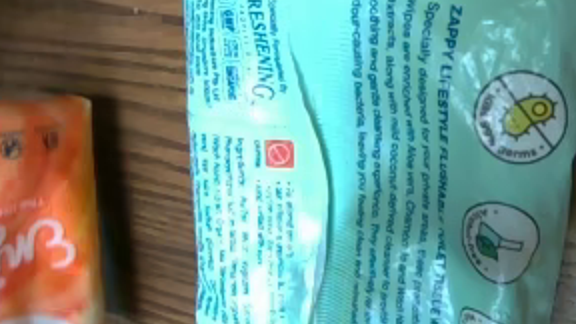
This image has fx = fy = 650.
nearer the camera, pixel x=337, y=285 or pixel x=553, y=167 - Pixel x=553, y=167.
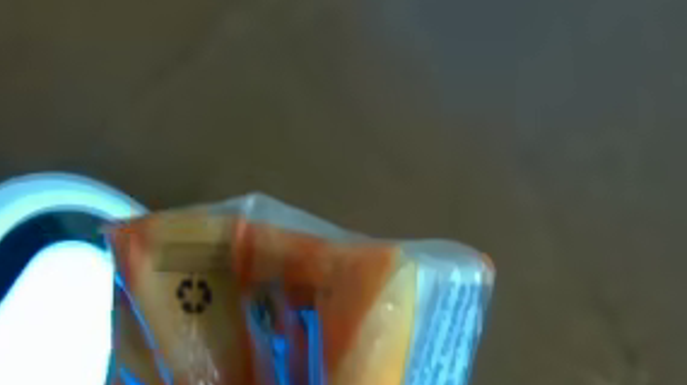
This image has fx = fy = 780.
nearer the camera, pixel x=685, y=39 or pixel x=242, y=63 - Pixel x=685, y=39.
